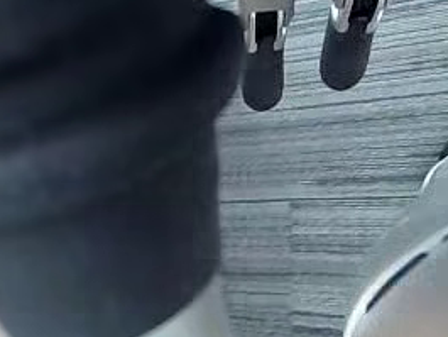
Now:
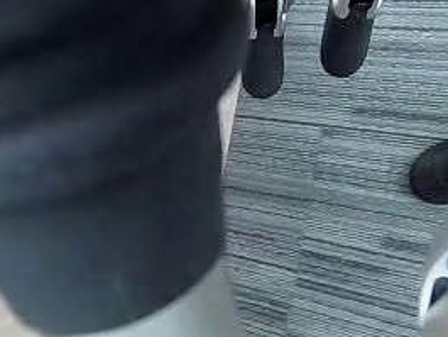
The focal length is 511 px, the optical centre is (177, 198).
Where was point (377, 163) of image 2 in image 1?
[348, 228]
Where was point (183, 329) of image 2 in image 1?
moved
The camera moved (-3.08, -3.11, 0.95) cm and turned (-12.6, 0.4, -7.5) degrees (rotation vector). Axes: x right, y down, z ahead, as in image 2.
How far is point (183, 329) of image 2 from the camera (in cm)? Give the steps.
Same point in image 1: it moved, so can't triangulate
Depth ≈ 5.8 cm
